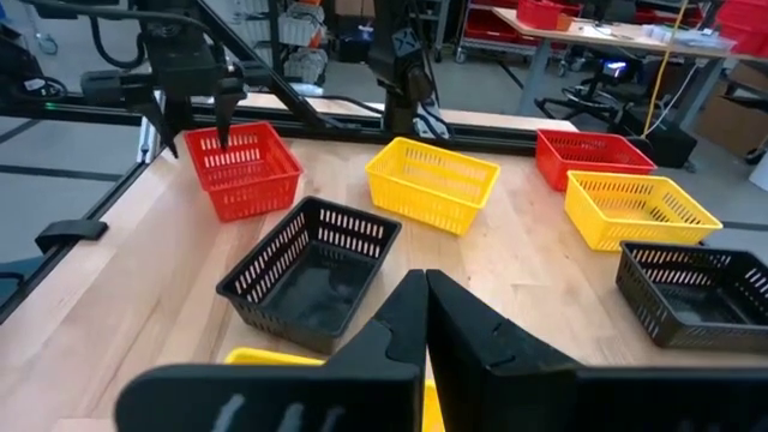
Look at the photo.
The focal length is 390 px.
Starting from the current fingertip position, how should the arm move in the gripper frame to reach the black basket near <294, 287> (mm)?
left: 102; down: 142; forward: 237
